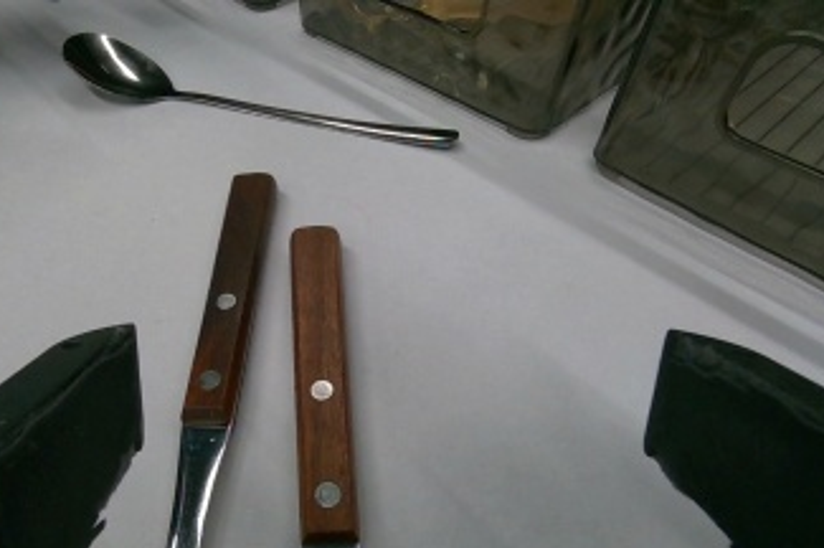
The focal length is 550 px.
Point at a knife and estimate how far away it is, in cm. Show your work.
Pixel: (209, 414)
Endpoints: (189, 387), (236, 396)
Apparent size = sqrt((236 - 189)^2 + (396 - 387)^2) = 48 px
Physical size ≈ 1.3 cm
Depth = focal length * physical size / apparent size = 550 * 1.3 / 48 = 14.9 cm
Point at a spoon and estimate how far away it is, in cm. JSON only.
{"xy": [110, 64], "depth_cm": 24.8}
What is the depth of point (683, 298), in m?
0.165
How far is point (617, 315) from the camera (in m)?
0.162
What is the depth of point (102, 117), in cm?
24.5
